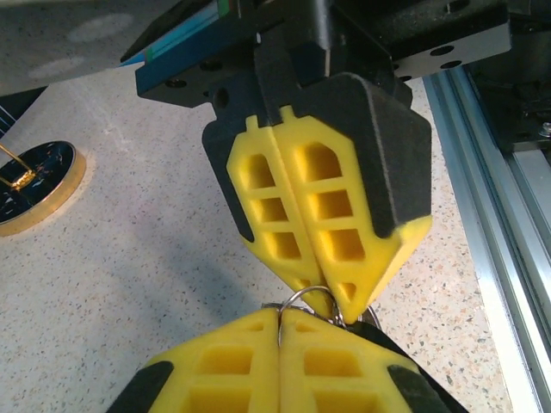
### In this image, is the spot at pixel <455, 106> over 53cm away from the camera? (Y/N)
N

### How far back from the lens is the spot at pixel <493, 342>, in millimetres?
209mm

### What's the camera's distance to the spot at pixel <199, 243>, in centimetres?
32cm

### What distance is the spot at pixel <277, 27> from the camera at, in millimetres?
76mm

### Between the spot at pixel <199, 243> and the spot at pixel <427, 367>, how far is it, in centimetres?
22cm

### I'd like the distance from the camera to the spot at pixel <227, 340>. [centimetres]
7cm

